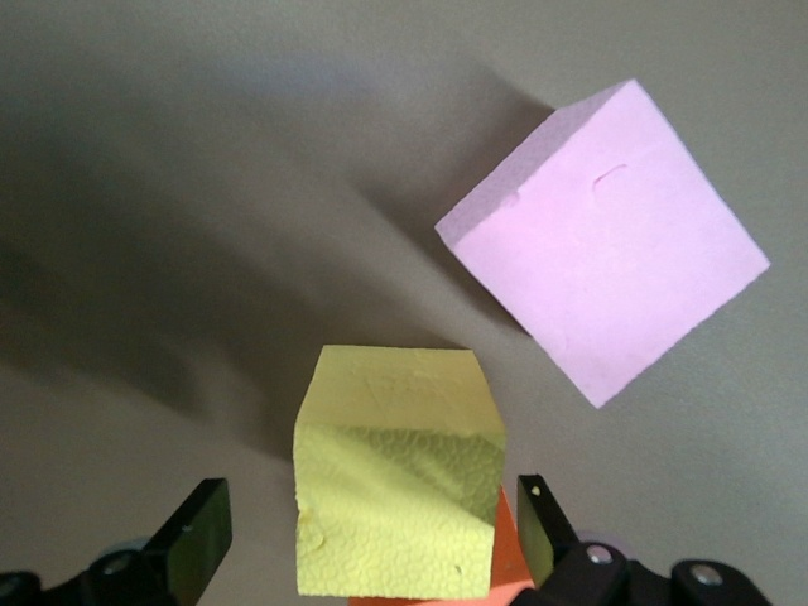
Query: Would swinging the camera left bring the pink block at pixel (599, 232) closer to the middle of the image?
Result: no
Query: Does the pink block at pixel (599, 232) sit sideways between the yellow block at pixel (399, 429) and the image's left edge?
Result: no
